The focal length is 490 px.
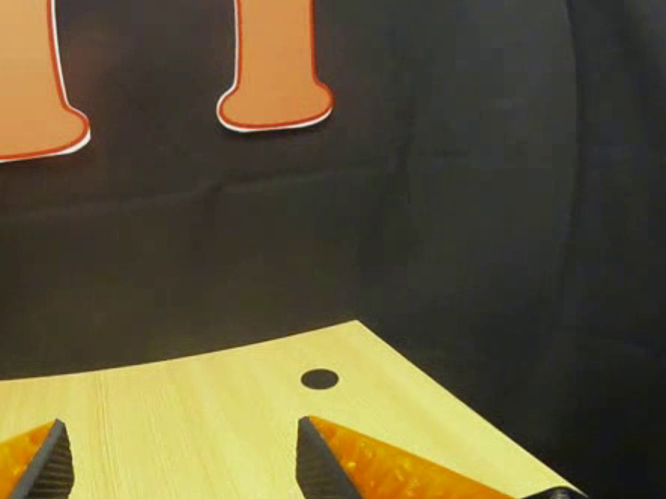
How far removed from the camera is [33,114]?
17.21 inches

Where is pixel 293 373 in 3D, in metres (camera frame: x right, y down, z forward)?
(-0.047, 0.198, 0.665)

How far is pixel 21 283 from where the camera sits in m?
0.51

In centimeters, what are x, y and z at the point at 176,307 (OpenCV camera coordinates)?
(-21.1, 9.3, 63.4)

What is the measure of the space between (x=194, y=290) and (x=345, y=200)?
261 mm

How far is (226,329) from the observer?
692 mm

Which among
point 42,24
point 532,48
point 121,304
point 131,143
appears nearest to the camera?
point 42,24

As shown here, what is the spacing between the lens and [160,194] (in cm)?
55.8

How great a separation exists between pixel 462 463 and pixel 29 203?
606 millimetres

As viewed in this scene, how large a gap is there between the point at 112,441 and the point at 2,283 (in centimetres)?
26.6

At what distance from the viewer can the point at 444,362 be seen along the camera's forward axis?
2.828 feet

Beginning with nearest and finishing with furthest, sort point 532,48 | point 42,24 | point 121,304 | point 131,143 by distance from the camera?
1. point 42,24
2. point 131,143
3. point 121,304
4. point 532,48

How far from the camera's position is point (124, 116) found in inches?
19.58

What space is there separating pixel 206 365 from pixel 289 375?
0.400 ft

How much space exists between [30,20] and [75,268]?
35.1 cm

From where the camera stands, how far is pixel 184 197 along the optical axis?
0.58 m

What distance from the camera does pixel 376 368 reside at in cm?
67.6

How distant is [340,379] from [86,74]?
549 mm

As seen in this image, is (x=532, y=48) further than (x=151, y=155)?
Yes

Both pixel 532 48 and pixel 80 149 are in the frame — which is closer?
pixel 80 149

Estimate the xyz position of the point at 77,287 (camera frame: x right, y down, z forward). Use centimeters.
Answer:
(-32.0, 6.0, 55.0)

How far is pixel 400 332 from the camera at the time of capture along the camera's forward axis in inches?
34.47

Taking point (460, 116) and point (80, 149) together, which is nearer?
point (80, 149)
